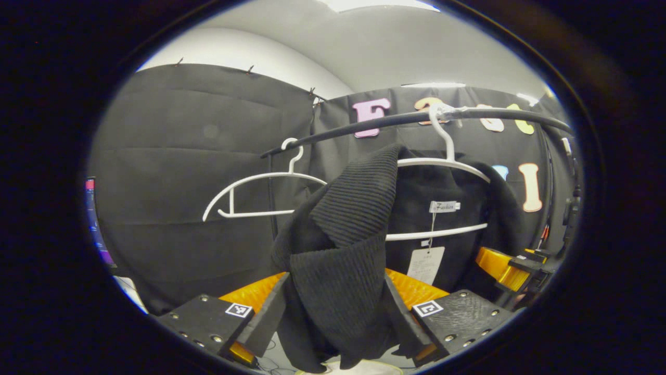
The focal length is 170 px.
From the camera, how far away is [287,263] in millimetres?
141

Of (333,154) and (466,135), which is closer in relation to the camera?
(466,135)

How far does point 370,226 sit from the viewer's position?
0.110 m

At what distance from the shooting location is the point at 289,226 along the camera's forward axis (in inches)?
6.12

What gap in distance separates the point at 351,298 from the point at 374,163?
0.124 meters

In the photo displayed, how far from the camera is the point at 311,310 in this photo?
93 millimetres

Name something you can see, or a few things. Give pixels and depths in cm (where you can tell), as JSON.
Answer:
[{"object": "dark rail", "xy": [364, 126], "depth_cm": 24.2}, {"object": "paper tag", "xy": [425, 264], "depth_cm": 18.9}, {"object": "empty white hanger", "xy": [254, 196]}]

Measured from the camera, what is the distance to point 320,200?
0.137 meters

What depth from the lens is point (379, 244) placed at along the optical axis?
0.110 meters

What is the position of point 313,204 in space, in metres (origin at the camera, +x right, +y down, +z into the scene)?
(-0.017, 0.016, 0.150)

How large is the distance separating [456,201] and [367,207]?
0.535 ft

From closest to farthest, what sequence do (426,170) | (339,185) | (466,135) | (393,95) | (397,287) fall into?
1. (397,287)
2. (339,185)
3. (426,170)
4. (466,135)
5. (393,95)

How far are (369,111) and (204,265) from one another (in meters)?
1.561

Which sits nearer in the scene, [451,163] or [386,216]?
[386,216]

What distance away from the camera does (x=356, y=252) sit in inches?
4.05

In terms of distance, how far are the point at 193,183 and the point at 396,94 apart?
144.8cm

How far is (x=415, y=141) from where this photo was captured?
3.048 ft

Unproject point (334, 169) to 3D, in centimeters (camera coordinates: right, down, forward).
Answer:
(2.0, -15.4, 114.3)
